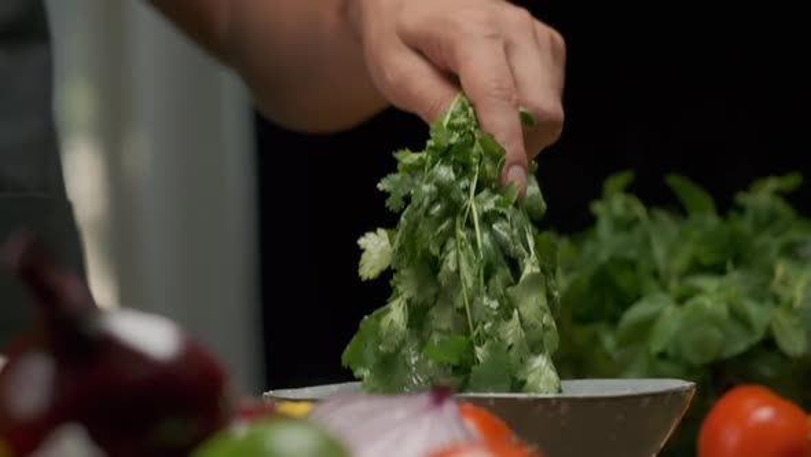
Operator: At what distance from the camera does the bowl rim appear? (Unit: metres) Leave out the unit.
Robot: 1.1
Operator: In this picture, how far from the camera is the spot at pixel 14,69? (Unit: metres) Leave out the unit.
Robot: 1.6
Operator: camera distance: the spot at pixel 315,18 less than the spot at pixel 512,333?
Robot: No.
